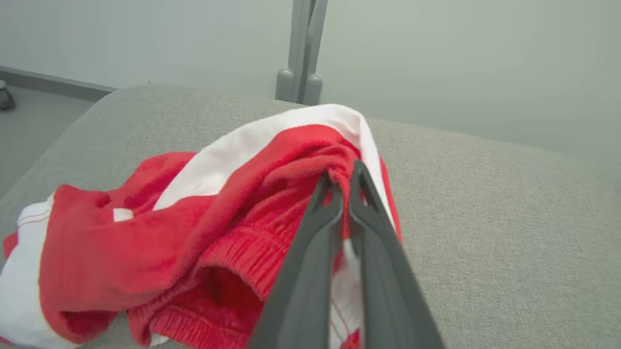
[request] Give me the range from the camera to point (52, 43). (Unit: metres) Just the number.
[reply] 0.627
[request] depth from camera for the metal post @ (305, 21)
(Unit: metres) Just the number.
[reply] 0.538
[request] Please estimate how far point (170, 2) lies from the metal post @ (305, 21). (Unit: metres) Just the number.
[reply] 0.256
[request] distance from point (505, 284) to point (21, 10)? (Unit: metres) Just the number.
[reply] 0.935
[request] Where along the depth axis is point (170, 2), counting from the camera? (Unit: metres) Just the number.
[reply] 0.533
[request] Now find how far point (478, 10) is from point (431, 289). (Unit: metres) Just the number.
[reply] 0.506
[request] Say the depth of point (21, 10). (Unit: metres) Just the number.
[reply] 0.572
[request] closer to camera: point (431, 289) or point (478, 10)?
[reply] point (431, 289)
